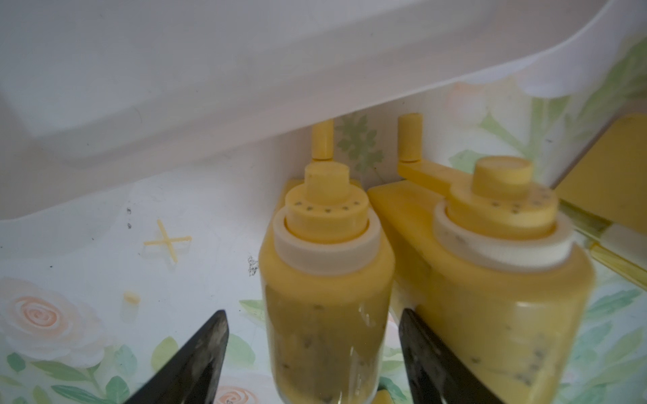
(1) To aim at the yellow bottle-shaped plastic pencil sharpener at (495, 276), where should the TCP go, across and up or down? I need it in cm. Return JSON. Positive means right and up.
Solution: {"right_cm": 4.7, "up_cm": 4.3}
